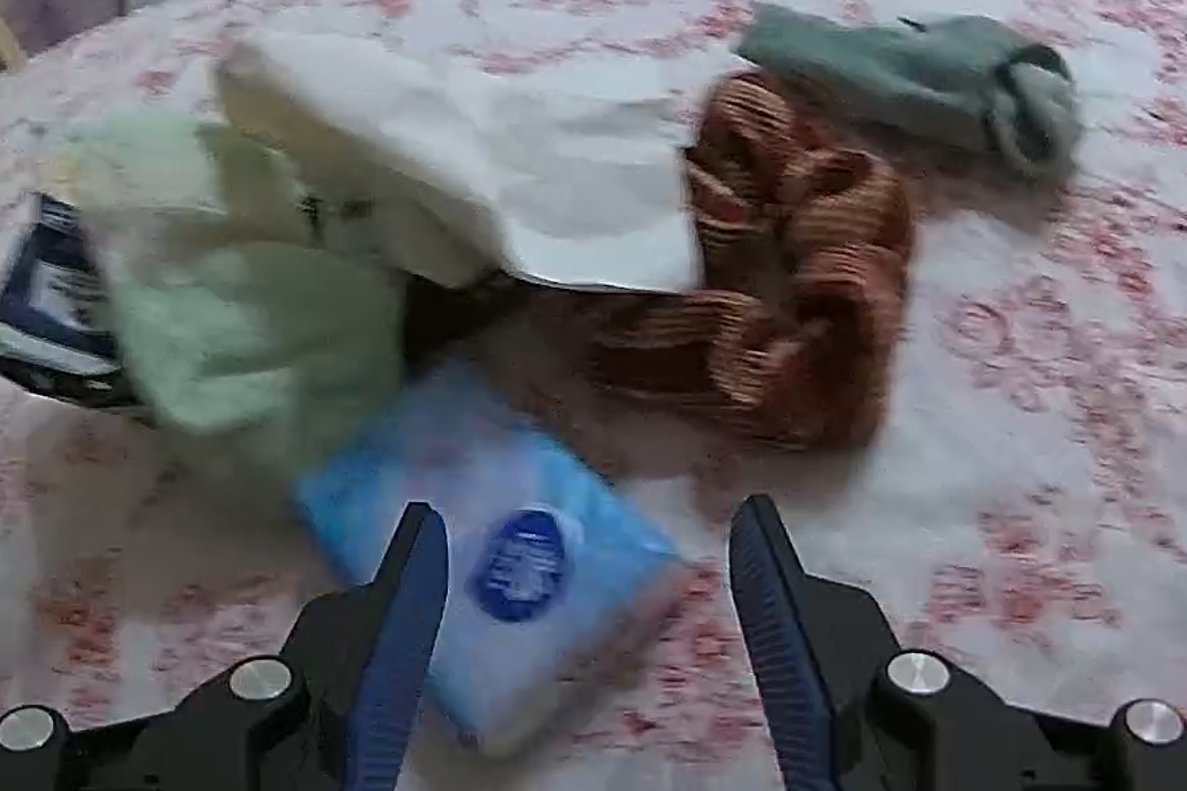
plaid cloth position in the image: Not in view
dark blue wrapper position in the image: (58, 306)
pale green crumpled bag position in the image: (237, 306)
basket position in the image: Not in the image
